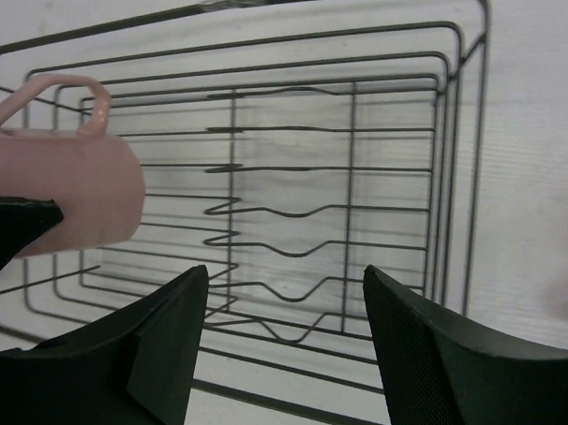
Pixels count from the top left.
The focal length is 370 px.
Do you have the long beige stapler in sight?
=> No.
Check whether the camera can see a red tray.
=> No.
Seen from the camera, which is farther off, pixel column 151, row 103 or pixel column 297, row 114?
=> pixel column 151, row 103
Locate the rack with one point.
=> column 477, row 127
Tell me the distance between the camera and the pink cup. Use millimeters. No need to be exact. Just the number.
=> 211
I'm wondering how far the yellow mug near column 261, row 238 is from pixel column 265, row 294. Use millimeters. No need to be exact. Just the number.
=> No yellow mug in view.
